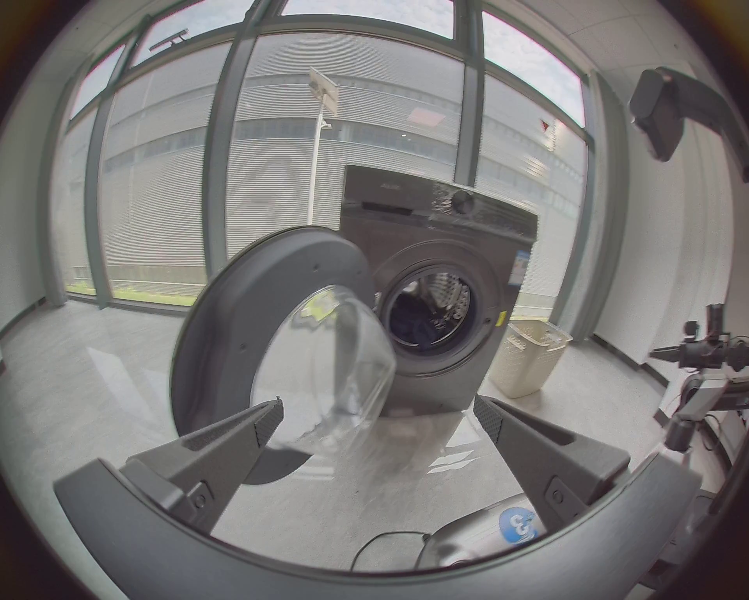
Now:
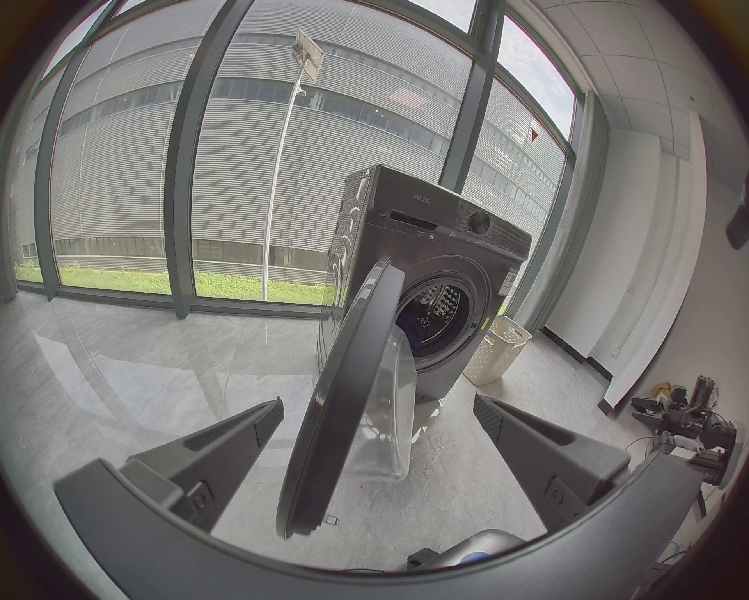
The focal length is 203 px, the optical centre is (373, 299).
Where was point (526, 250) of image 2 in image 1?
[532, 230]
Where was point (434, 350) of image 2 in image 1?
[445, 351]
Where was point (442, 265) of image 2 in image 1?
[430, 251]
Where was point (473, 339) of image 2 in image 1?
[490, 338]
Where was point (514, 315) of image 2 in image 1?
[558, 322]
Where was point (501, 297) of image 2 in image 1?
[514, 286]
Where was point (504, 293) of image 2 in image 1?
[516, 281]
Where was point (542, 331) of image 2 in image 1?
[593, 339]
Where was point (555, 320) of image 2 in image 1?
[605, 324]
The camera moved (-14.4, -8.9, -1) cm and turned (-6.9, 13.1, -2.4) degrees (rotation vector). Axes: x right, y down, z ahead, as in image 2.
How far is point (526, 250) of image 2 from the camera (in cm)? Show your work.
Same point in image 1: (532, 230)
Lens distortion: too large to triangulate
Depth ≈ 57.0 cm
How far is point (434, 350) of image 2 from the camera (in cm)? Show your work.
Same point in image 1: (445, 351)
Lens distortion: small
Without the rotation = (445, 351) rotated by (6.9, -13.1, 2.4) degrees = (393, 325)
Parallax in x = 393 − 434 = -41 px
Pixels from centre = 393 − 373 = 20 px
Depth = (focal length × move right − pixels from centre × move ahead) / parallax = (203 × (-14.4) − 20 × (-1)) / (-41) = (-2923.2 − (-20)) / (-41) = -2903.2 / (-41) = 70.8 cm
